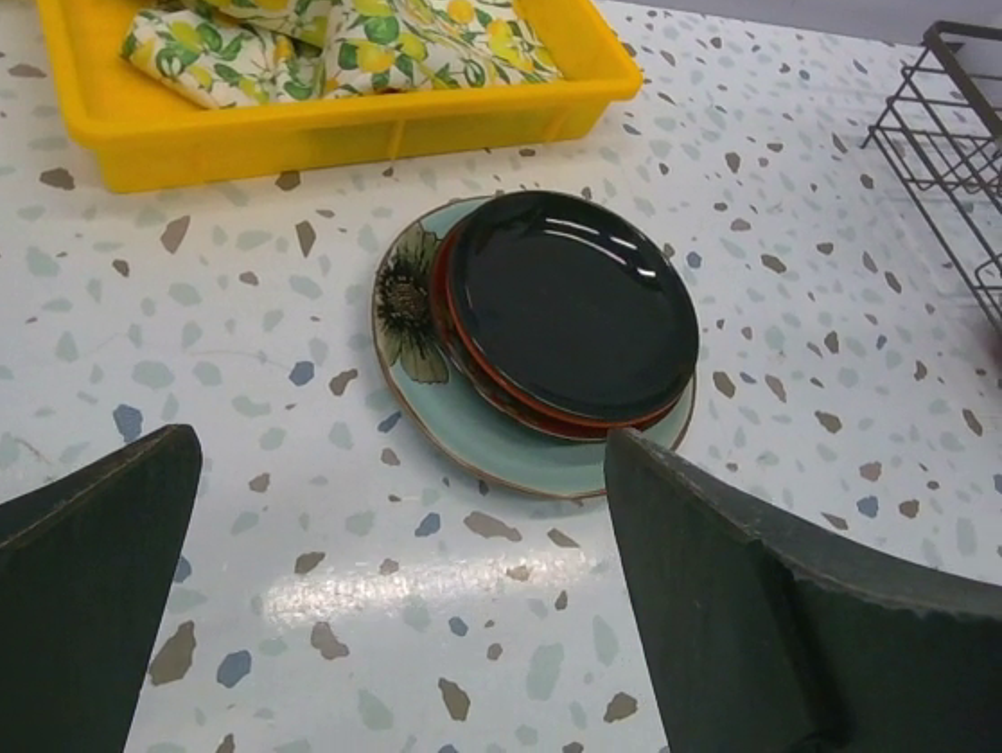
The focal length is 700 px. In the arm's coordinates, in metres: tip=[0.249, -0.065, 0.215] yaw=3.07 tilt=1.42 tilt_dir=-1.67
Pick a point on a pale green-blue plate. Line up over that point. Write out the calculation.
Pale green-blue plate: at (492, 446)
Where the gripper would land: (311, 622)
Error right in the picture ≈ 0.083 m
Error up in the picture ≈ 0.085 m
Picture right, in the arm's axes = (cos(yaw), sin(yaw)) = (cos(3.07), sin(3.07)) = (-0.997, 0.072)
Picture up, in the arm's axes = (-sin(yaw), cos(yaw)) = (-0.072, -0.997)
Move = error right × picture right + error up × picture up = 0.083 × (-0.997, 0.072) + 0.085 × (-0.072, -0.997) = (-0.089, -0.079) m
Goal = tip + move = (0.249, -0.065) + (-0.089, -0.079) = (0.160, -0.144) m
Length of the move = √((-0.089)² + (-0.079)²) = 0.119 m
Lined up already (within 0.02 m)? 0.119 ≥ 0.02, so no
